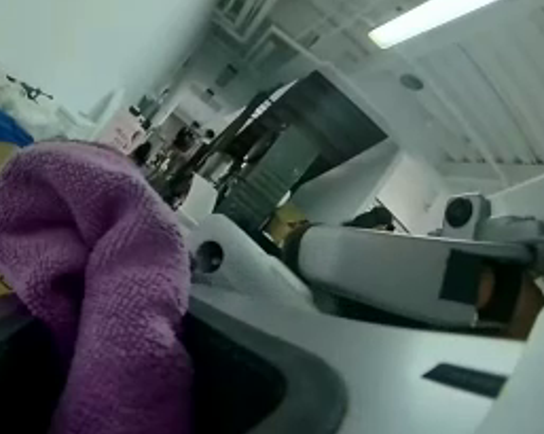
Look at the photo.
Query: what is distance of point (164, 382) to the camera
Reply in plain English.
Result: Its depth is about 0.08 m.
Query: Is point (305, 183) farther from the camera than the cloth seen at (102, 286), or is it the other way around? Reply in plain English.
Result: Probably point (305, 183).
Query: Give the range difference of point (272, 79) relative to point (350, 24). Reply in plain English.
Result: 1.35 m behind.
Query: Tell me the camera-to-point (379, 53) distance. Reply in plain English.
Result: Close to 2.91 m.
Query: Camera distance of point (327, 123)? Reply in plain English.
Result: It's about 4.08 m away.
